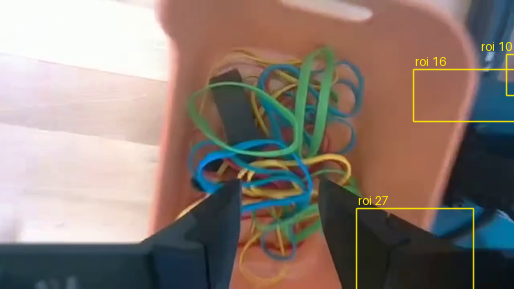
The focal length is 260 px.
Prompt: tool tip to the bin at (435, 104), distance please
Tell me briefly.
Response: 94 millimetres away.

